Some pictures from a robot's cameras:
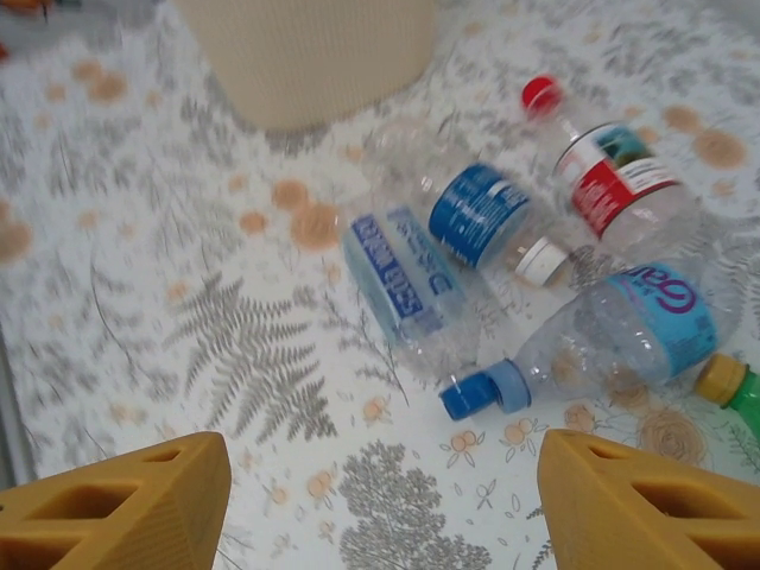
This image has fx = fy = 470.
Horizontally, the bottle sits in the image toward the right.
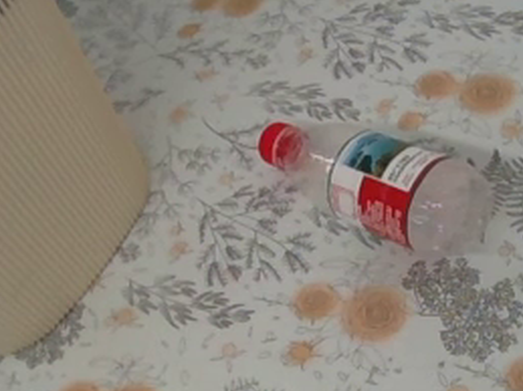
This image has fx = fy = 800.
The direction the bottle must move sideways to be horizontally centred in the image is left.
